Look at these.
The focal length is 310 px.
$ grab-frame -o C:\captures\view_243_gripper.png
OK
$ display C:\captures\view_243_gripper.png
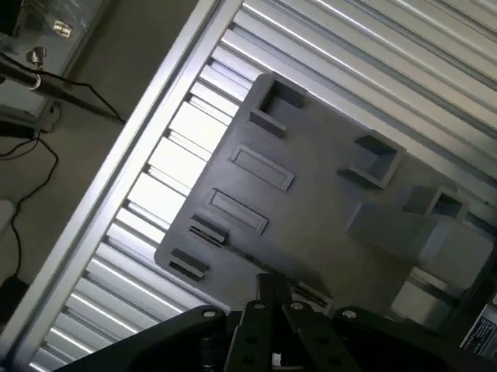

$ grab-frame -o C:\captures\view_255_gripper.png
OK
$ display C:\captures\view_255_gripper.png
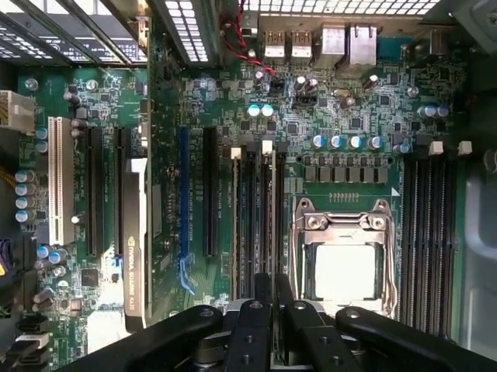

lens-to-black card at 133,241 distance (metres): 0.149
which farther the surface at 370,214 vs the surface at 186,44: surface at 370,214
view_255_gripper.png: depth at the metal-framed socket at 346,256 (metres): 0.216
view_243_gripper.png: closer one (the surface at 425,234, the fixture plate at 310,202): surface at 425,234
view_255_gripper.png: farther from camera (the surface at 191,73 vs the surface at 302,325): surface at 191,73
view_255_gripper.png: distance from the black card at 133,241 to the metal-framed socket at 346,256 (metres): 0.143
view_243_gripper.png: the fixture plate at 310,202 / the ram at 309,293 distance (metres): 0.080
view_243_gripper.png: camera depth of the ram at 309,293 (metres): 0.262
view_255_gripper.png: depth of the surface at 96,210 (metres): 0.211
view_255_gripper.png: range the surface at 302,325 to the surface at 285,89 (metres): 0.168
